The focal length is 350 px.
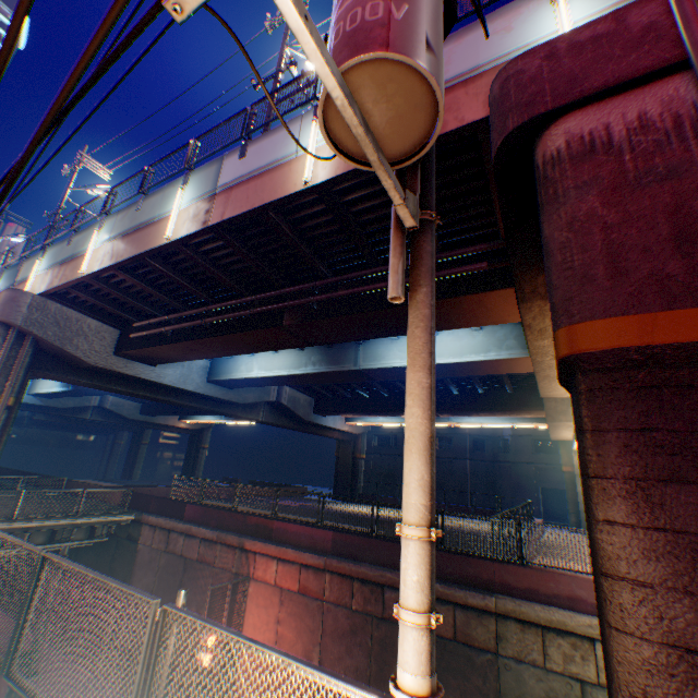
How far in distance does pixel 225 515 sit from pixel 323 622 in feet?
22.2

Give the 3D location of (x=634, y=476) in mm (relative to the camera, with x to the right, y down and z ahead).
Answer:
(2485, 1107, 3041)

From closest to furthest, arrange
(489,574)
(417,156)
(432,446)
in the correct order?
1. (432,446)
2. (417,156)
3. (489,574)

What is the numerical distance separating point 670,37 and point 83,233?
1767 cm

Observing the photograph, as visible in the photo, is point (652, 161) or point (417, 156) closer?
point (417, 156)

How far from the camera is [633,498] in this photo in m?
3.00

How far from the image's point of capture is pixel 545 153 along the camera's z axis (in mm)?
4469

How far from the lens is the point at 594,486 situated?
323cm

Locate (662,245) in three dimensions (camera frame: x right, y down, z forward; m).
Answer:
(3.08, -1.01, 3.43)

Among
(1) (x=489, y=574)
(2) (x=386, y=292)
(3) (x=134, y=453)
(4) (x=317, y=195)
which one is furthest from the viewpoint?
(3) (x=134, y=453)

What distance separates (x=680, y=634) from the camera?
262cm

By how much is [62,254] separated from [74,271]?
212 centimetres

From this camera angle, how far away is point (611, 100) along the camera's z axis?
4160mm

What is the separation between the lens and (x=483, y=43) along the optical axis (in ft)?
21.3

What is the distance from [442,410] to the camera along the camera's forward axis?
2483 cm

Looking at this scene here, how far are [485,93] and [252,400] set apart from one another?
71.8 feet

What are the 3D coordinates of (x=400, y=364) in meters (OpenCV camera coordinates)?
(2.25, 0.69, 15.14)

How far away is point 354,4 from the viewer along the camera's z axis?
209 centimetres

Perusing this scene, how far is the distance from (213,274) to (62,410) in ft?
125

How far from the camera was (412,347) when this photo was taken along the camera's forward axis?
248 centimetres

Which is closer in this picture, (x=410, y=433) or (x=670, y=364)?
(x=410, y=433)

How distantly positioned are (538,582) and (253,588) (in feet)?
36.1

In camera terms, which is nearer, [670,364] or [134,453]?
[670,364]
